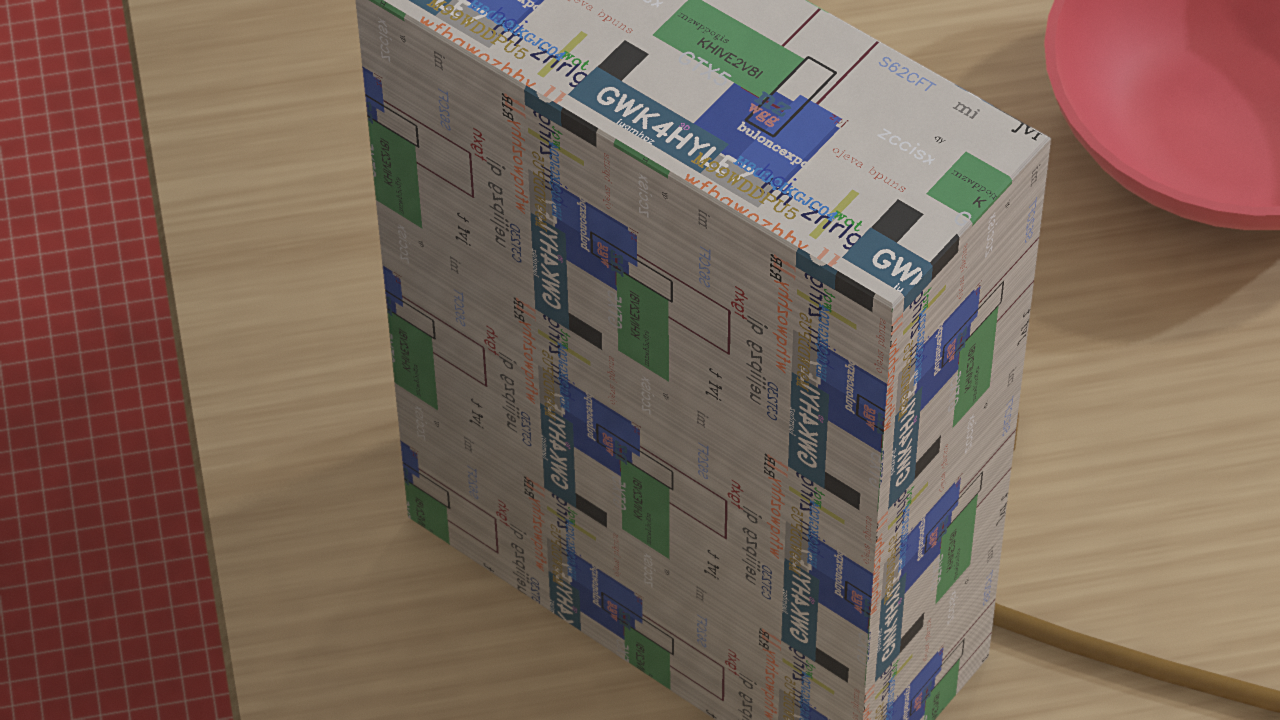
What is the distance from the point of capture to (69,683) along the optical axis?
1810 mm

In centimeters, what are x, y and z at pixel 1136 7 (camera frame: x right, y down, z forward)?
(14.7, -10.4, 113.9)

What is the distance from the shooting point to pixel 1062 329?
1086mm

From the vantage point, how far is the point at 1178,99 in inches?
44.54

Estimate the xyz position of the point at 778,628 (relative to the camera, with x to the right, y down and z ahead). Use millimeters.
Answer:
(34, 67, 953)

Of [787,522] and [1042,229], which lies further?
[1042,229]

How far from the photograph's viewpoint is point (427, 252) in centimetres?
93.9

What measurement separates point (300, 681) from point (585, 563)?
0.085 m

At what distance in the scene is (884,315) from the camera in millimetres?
824

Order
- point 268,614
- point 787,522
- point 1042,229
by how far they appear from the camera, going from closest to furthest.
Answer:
point 787,522, point 268,614, point 1042,229

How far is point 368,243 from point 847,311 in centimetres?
30.1

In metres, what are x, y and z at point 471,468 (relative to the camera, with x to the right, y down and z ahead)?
(-0.044, 0.028, 1.004)

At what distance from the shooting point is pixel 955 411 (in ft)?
2.925

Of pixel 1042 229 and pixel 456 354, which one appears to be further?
pixel 1042 229

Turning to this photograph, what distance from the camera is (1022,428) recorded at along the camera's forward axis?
3.498 feet

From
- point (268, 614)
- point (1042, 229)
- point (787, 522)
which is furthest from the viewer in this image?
point (1042, 229)

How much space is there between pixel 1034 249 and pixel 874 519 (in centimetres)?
7.2

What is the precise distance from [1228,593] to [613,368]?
210mm

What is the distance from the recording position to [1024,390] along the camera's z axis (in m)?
1.074

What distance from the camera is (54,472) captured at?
188.2 centimetres

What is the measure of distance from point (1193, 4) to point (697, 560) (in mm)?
287

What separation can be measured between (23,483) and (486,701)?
2.960 ft
